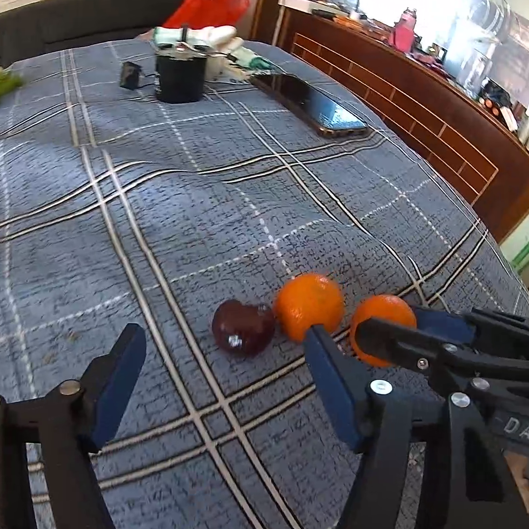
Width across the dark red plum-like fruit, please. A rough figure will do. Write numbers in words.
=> Three centimetres
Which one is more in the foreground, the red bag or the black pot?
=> The black pot
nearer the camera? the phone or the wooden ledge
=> The phone
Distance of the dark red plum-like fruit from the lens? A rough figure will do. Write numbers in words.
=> Thirteen centimetres
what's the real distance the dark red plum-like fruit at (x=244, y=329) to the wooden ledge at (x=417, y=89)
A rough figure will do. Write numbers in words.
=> Ninety-two centimetres
